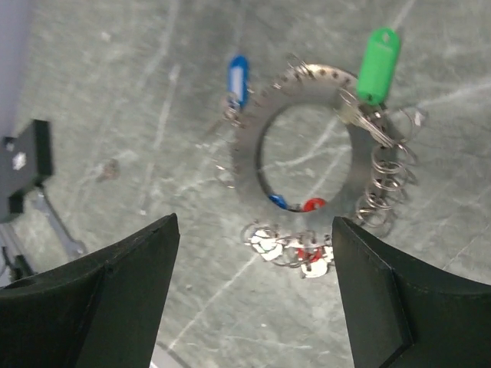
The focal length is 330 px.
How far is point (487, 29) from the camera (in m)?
0.190
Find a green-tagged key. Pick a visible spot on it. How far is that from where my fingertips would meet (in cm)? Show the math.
Where the fingertips would meet: at (255, 224), depth ≈ 14.9 cm
Green-tagged key: at (374, 80), depth ≈ 21.8 cm
Ahead = object depth - fingertip depth = 21.8 - 14.9 = 6.9 cm
Right of the fingertips ≈ 7.5 cm
Down from the fingertips ≈ -8.6 cm
Straight-line distance = √(ahead² + right² + down²) = √(6.9² + 7.5² + (-8.6)²) = 13.3 cm
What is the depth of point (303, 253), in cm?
26.1
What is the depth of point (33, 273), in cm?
61.2
